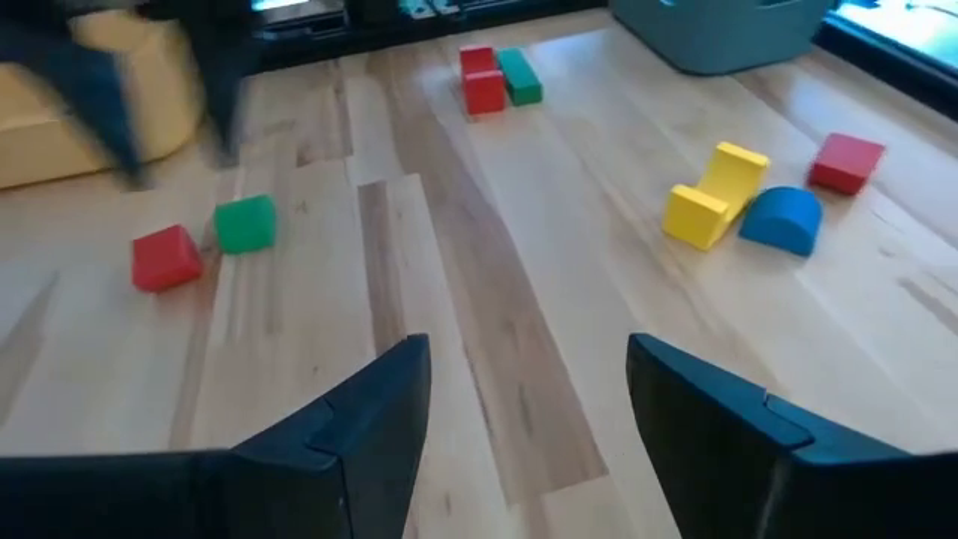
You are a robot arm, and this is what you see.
If the green cube at <244, 217> swapped spots with whatever lies at the centre of the frame, would the green cube at <244, 217> head right or left?
A. left B. right
B. right
If the photo were rotated 90 degrees counterclockwise, would the blue block at <783, 216> appear below or above the green cube at <244, 217>?
A. below B. above
B. above
In a mirrored, selfie-style preview of this shot, which way from the blue block at <783, 216> is the red cube at <168, 264>: right or left?
A. left B. right
B. right
If you push the red cube at <168, 264> toward the centre of the photo, on which side of it are you, right or left?
A. right B. left
B. left
